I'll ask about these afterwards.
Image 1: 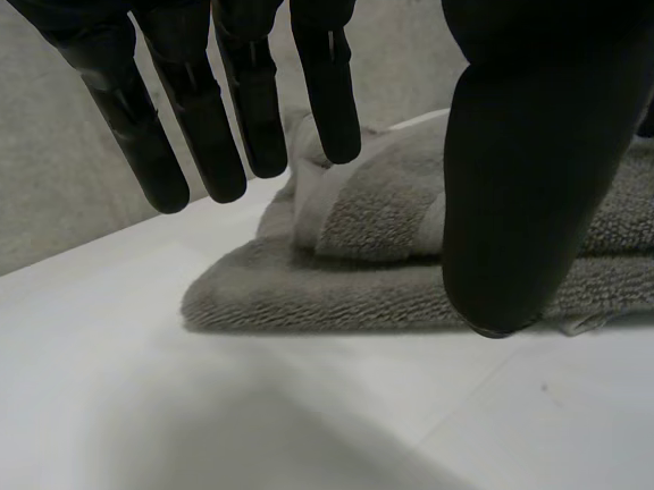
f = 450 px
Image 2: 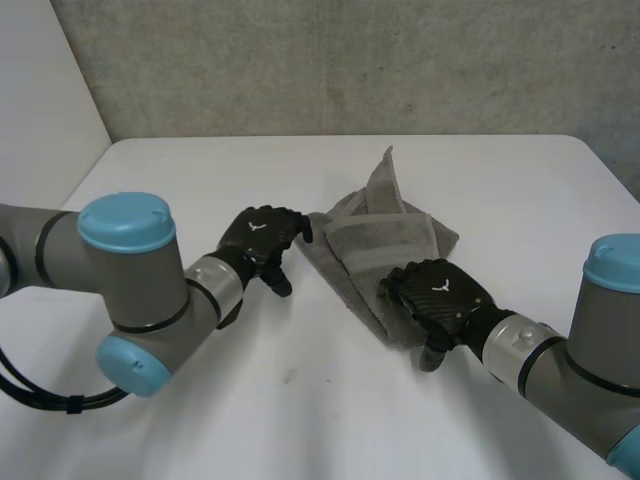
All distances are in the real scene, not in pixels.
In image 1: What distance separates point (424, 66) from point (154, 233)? 64.2 cm
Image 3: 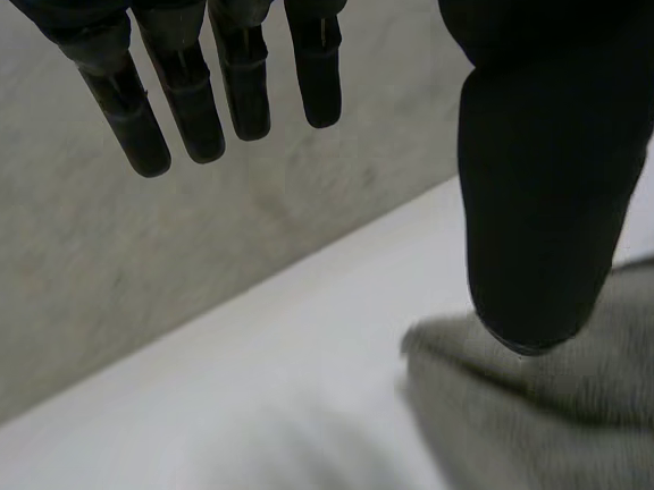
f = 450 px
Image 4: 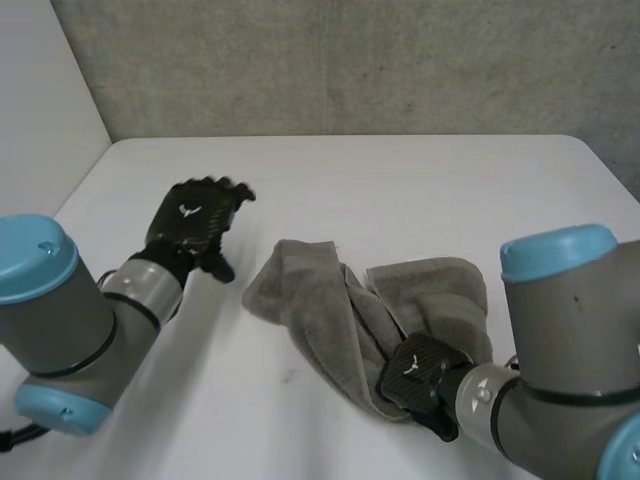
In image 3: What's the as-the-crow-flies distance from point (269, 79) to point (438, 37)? 33.9 cm
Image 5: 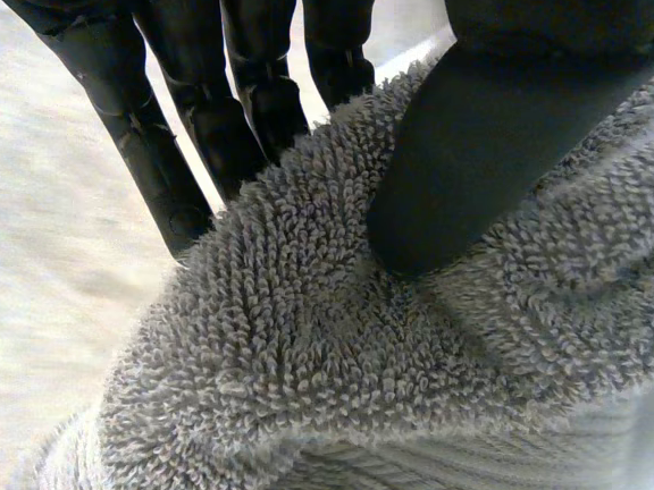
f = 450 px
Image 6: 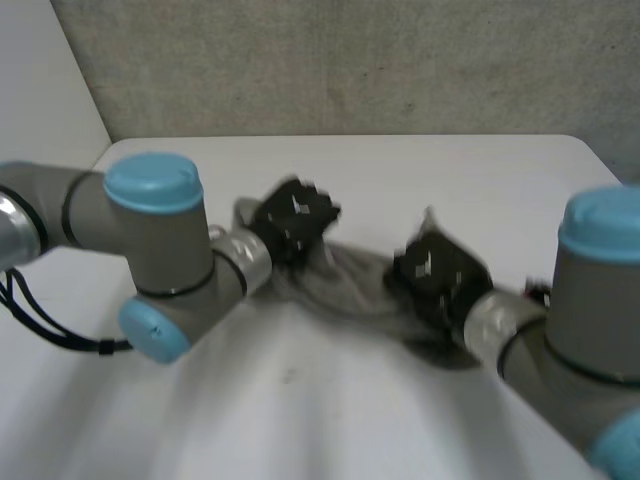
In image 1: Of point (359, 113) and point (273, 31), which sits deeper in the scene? point (359, 113)
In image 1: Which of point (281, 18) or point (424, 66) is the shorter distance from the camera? point (281, 18)
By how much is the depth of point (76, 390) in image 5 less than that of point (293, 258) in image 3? 18.9 cm
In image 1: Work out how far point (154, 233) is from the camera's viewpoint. 52.9 cm
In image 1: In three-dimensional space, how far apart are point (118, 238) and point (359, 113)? 47.8 cm
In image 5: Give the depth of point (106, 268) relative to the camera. 56.3 cm
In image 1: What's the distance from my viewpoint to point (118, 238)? 54.8 cm
